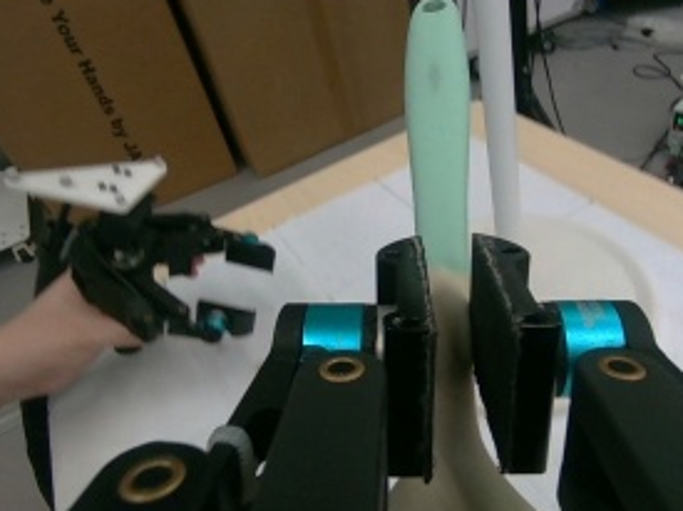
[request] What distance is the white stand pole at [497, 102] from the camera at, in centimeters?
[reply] Maybe 31.5 cm.
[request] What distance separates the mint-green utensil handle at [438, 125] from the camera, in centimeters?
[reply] Close to 11.7 cm.
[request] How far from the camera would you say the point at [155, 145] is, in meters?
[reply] Maybe 1.891 m.
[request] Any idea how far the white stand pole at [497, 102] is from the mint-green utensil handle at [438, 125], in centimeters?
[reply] About 22.0 cm, straight-line.
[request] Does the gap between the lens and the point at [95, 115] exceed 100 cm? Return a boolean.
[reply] true
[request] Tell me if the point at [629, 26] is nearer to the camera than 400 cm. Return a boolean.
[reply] true
